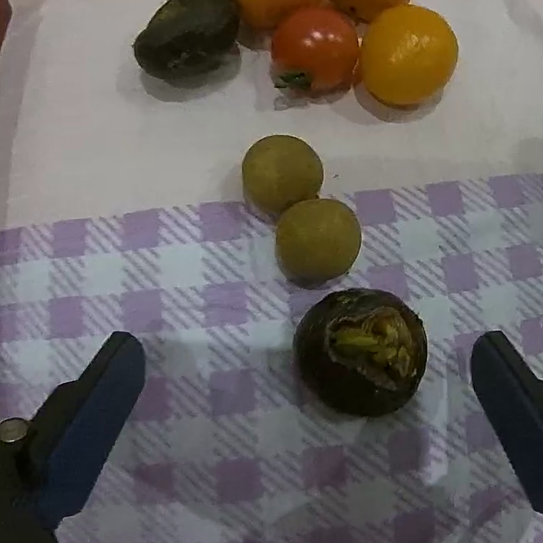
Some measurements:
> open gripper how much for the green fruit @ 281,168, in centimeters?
2.4 centimeters.
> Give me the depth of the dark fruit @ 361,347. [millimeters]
109 millimeters.
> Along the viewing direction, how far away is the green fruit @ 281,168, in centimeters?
12.8 centimeters.
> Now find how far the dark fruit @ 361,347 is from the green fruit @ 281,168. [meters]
0.055 meters.
